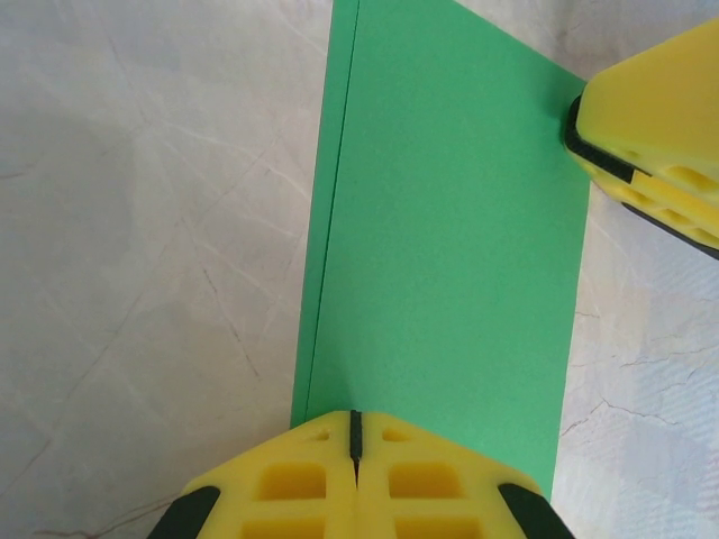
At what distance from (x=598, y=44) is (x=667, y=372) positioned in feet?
0.511

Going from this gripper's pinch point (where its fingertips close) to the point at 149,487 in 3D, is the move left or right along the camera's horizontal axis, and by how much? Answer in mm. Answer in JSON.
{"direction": "left", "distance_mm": 34}

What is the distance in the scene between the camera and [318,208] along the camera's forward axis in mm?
83

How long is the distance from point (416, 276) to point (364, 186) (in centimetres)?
2.4

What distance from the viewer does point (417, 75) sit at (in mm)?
92

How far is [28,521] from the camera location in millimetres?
63

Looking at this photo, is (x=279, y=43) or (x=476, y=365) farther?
(x=476, y=365)

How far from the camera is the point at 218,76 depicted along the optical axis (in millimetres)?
70

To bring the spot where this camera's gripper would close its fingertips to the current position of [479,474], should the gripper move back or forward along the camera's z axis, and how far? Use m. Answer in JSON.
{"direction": "back", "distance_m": 0.029}

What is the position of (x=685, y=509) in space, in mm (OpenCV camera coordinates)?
(191, 137, 251)

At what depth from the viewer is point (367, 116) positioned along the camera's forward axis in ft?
0.285

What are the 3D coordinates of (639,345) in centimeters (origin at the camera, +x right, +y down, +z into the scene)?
(11.9, 3.1, 18.1)

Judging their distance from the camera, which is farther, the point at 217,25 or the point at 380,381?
the point at 380,381

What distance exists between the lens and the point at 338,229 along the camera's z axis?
0.284 feet

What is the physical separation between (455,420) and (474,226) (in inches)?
1.97

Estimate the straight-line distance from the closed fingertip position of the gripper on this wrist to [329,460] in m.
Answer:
0.025

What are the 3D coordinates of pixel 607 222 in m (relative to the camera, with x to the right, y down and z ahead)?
(0.087, -0.017, 0.151)

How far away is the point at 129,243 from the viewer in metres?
0.065

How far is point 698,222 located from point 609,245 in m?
0.033

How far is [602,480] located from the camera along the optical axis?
0.178m

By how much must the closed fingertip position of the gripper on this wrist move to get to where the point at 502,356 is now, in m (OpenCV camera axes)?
(0.041, -0.011, 0.030)

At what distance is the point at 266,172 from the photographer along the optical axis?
3.01 inches

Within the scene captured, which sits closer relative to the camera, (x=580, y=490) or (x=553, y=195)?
(x=553, y=195)

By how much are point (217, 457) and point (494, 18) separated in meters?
0.113

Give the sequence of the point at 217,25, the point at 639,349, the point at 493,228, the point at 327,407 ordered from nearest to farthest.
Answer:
the point at 217,25
the point at 327,407
the point at 493,228
the point at 639,349

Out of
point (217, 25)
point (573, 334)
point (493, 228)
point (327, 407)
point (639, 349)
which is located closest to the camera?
point (217, 25)
